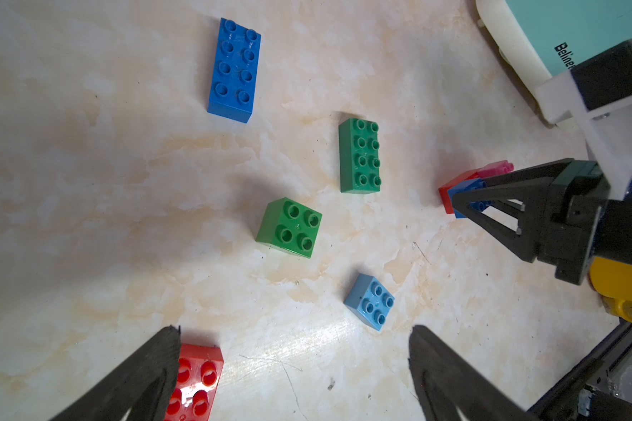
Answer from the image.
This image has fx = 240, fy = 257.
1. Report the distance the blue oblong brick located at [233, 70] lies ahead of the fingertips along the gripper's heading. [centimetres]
14.0 cm.
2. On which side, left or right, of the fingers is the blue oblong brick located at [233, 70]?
Left.
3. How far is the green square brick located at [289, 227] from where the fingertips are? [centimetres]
7.7 cm.
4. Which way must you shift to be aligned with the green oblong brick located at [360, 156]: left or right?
Right.
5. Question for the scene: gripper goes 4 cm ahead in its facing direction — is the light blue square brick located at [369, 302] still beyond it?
Yes.
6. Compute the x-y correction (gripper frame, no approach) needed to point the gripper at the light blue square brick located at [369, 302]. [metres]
Right 0.067 m; down 0.071 m.
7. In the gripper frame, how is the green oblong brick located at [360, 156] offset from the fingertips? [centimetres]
Right 6.3 cm; up 2.9 cm; forward 14.9 cm.
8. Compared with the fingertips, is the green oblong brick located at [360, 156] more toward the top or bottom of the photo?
Top.
